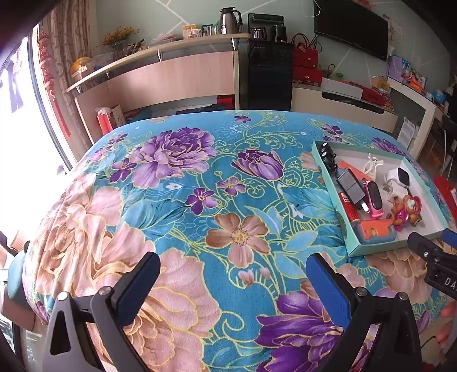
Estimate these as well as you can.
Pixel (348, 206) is 0.8 in above the bed.
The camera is 7.2 in above the bed.
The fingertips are 2.5 in off the bed.
